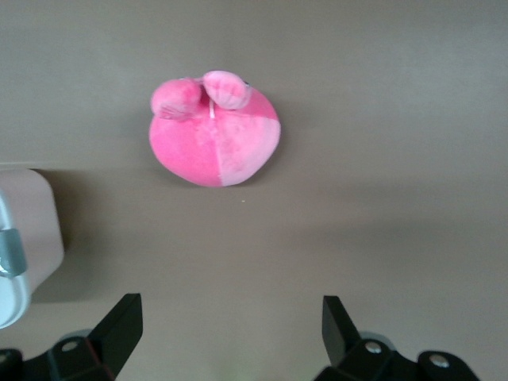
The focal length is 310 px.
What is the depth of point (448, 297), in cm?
59.9
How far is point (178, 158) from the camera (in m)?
0.42
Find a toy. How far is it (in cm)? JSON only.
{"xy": [214, 139], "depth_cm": 39.1}
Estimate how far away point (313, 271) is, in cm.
58.3
